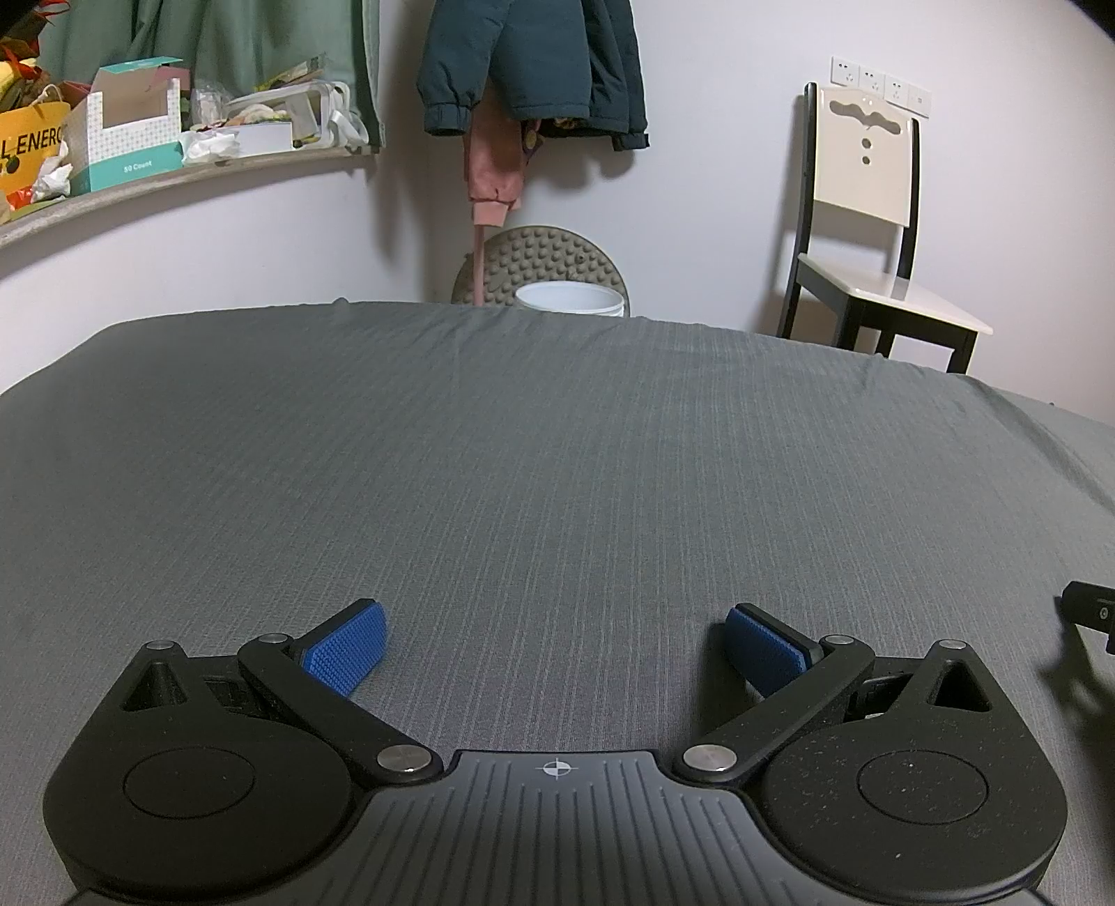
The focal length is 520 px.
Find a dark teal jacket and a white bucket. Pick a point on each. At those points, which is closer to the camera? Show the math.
Dark teal jacket: at (529, 63), depth ≈ 72.7 cm
White bucket: at (568, 299), depth ≈ 112.6 cm
Depths: 72.7 < 112.6
Answer: dark teal jacket
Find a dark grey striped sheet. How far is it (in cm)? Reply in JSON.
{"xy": [557, 454], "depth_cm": 21.8}
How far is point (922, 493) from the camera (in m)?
0.208
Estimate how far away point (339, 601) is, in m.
0.147
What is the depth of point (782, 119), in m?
1.048
